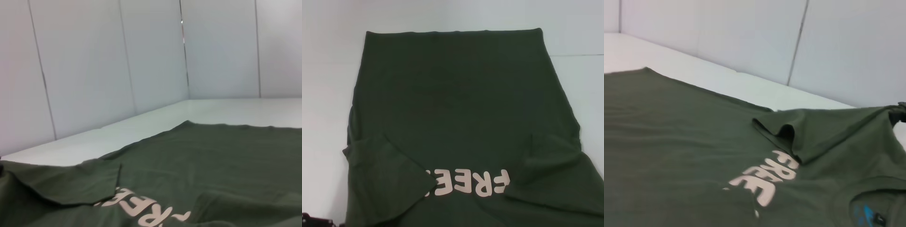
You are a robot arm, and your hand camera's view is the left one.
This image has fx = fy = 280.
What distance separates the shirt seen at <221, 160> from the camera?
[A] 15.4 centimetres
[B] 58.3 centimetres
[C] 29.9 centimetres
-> B
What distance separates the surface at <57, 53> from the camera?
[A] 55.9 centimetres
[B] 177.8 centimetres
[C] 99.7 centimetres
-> C
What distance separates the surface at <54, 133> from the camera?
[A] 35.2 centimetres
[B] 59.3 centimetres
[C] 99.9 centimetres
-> C
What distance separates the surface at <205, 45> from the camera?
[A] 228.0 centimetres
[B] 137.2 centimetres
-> B
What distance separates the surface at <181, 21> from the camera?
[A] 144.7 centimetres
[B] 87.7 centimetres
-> A
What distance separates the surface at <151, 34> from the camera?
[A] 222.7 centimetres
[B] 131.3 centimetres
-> B
